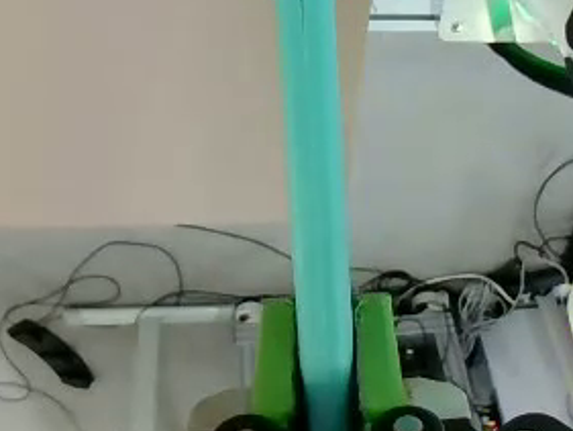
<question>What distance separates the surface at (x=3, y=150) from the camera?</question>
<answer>about 0.50 metres</answer>
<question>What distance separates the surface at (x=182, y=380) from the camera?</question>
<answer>about 2.35 metres</answer>
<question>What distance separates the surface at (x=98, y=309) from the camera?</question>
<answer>about 2.08 metres</answer>
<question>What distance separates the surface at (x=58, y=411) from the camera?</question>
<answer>about 2.51 metres</answer>
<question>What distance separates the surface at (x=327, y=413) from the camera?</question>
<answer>about 0.13 metres</answer>
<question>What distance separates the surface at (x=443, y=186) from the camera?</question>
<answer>about 1.81 metres</answer>
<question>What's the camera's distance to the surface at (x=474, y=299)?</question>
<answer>about 2.09 metres</answer>
